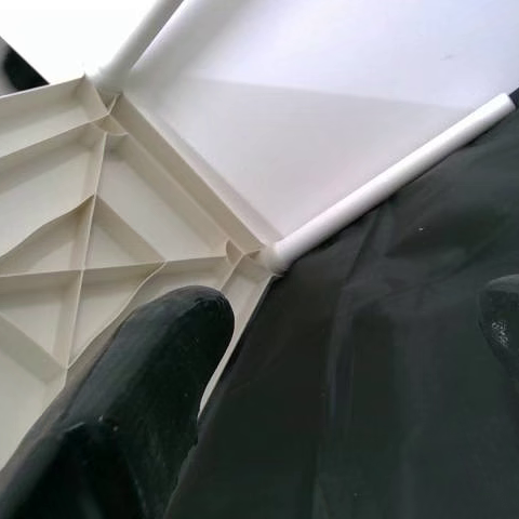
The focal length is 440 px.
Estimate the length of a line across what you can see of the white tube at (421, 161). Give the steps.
Physical span ≈ 40.9 cm
Edge pixels: (266, 264), (512, 101)
Apparent span = √((512 - 266)² + (264 - 101)²) = 295 px
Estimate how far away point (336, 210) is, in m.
0.654
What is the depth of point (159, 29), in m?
0.557
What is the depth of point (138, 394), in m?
0.064
